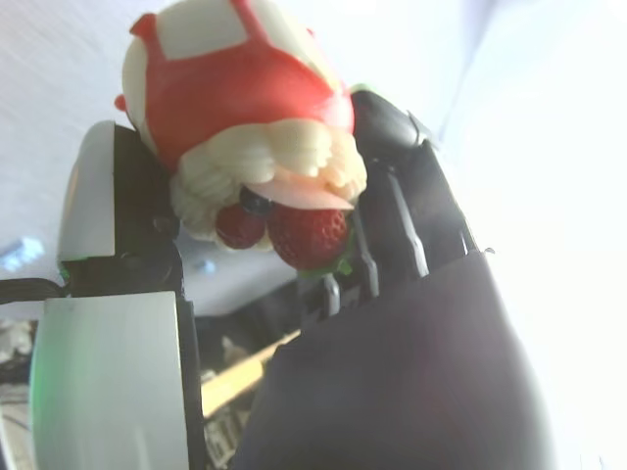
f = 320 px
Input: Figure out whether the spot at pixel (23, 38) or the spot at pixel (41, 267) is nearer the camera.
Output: spot at pixel (23, 38)
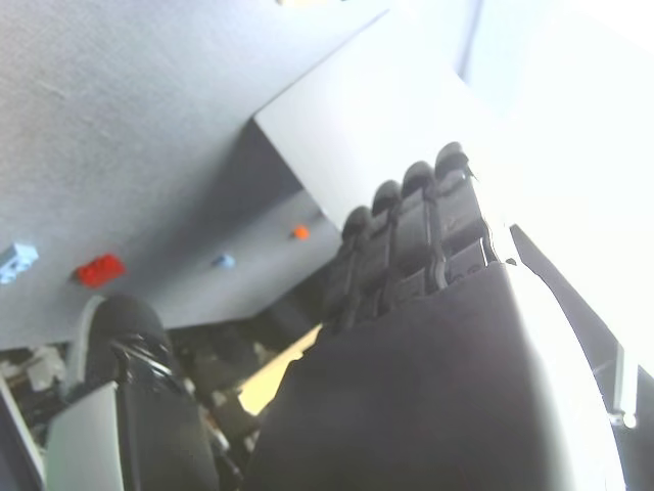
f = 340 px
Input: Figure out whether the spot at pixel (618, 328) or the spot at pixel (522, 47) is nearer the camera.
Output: spot at pixel (522, 47)
